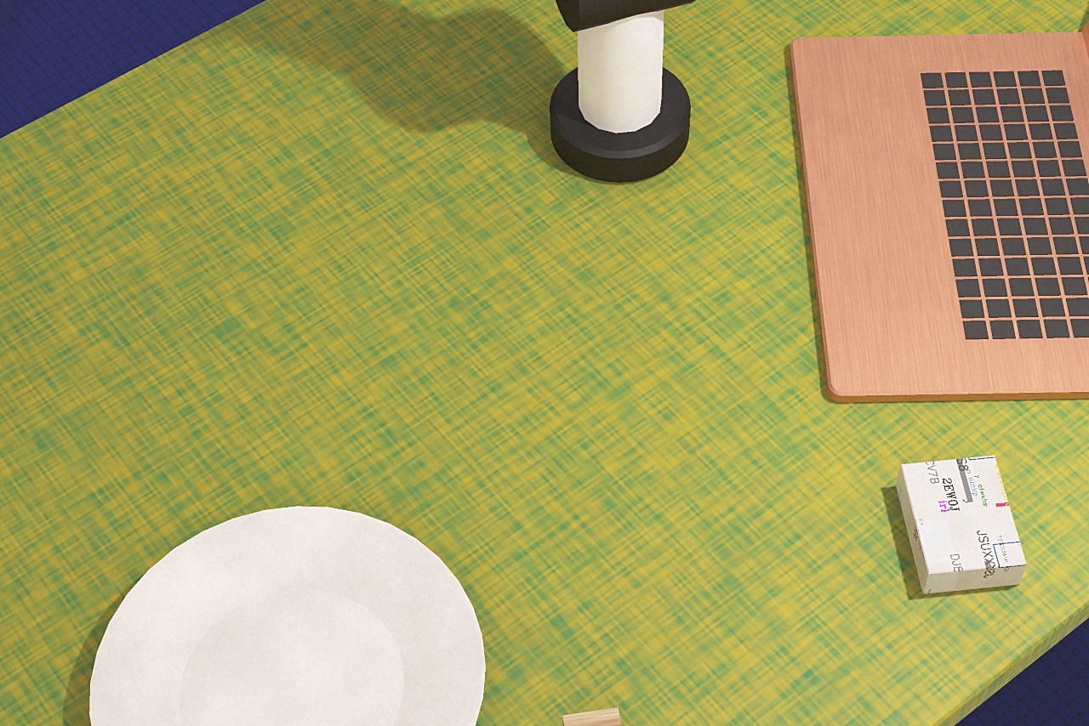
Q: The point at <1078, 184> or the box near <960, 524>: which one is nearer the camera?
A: the box near <960, 524>
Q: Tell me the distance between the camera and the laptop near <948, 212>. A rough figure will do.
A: 5 feet
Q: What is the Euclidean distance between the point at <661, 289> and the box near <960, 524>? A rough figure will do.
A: 1 foot
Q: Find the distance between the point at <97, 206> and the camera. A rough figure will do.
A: 5 feet
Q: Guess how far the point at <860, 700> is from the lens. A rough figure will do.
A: 4 feet
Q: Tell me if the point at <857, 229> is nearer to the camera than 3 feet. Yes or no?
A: no
